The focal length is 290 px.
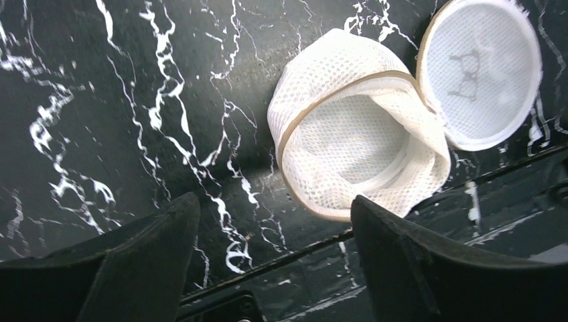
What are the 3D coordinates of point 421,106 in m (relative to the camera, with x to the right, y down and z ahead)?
(0.124, -0.049, 0.250)

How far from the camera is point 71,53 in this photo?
0.863 ft

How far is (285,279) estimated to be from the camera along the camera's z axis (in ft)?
1.072

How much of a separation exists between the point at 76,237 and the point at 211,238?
0.439ft

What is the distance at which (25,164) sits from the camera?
0.891 ft

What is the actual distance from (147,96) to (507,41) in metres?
0.388

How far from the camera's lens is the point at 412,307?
0.261 ft

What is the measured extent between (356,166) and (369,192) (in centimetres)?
6.1

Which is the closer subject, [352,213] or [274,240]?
[352,213]

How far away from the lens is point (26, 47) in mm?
258

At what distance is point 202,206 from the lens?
0.300 meters

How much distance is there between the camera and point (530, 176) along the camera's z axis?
349 millimetres

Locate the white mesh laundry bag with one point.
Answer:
(355, 147)

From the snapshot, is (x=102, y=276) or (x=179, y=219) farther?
(x=179, y=219)

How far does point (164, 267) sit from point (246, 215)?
207 millimetres

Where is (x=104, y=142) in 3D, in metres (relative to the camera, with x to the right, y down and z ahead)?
(-0.168, -0.020, 0.278)

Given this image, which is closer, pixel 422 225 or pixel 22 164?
pixel 22 164

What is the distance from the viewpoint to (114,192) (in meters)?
0.286
